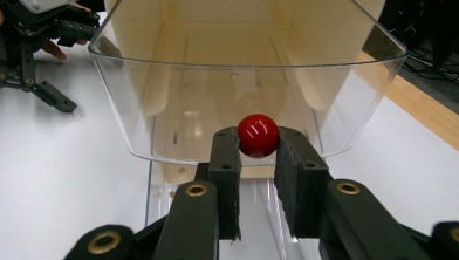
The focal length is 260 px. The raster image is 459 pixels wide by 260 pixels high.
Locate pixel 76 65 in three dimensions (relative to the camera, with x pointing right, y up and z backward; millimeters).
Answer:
(-216, 92, -363)

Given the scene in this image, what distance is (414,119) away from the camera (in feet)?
1.071

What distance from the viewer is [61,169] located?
25.2 cm

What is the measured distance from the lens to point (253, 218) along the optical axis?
229mm

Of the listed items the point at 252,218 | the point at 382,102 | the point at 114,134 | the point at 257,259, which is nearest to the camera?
the point at 257,259

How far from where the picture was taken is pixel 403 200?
24.7cm

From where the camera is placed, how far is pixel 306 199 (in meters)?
0.074

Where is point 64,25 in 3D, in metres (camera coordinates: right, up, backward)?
(-0.195, 0.125, -0.304)

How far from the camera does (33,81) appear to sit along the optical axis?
268 mm

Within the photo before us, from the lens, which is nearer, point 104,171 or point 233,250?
point 233,250

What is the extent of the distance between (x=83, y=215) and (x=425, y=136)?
384mm

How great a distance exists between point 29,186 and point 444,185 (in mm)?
412

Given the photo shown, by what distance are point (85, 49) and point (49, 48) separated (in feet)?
0.170

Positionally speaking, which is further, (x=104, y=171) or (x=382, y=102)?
(x=382, y=102)

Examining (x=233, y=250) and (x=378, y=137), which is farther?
(x=378, y=137)

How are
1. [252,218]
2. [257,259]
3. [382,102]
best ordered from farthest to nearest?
[382,102] > [252,218] > [257,259]

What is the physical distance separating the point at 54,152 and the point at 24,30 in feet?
0.430

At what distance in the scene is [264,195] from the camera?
0.244m

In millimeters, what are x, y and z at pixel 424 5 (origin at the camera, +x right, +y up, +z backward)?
(1277, 817, -1624)

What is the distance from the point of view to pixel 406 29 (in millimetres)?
1657

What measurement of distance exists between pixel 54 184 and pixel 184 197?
23.5 cm

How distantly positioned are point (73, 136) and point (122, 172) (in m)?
0.078

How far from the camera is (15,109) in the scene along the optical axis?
0.986 ft
